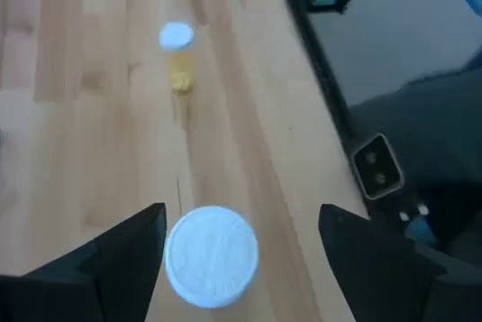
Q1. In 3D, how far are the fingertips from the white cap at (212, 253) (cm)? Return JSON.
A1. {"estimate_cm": 3.1}

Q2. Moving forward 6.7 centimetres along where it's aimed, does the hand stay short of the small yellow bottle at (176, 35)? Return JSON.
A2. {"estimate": true}

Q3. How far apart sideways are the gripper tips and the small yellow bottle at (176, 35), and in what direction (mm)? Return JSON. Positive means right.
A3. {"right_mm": -43}

